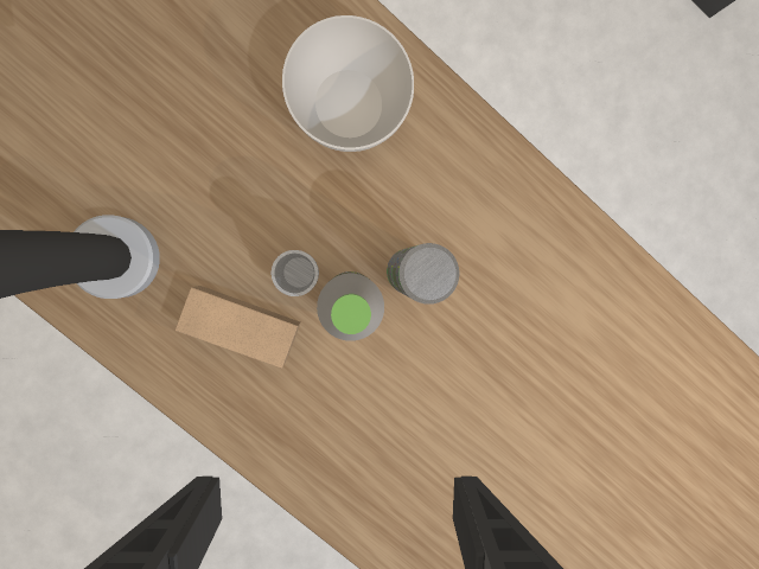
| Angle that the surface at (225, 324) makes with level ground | 0 degrees |
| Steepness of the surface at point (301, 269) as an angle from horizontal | 0 degrees |
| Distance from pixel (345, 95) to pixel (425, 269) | 9.6 inches |
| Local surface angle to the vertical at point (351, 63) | 39 degrees |
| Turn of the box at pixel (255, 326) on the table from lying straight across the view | 21 degrees |
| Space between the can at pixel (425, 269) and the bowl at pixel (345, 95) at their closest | 4.3 inches |
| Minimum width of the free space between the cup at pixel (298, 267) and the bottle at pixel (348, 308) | 0.4 inches |
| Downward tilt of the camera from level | 85 degrees |
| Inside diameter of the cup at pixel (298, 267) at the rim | 1.6 inches |
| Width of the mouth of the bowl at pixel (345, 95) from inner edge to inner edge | 5.0 inches |
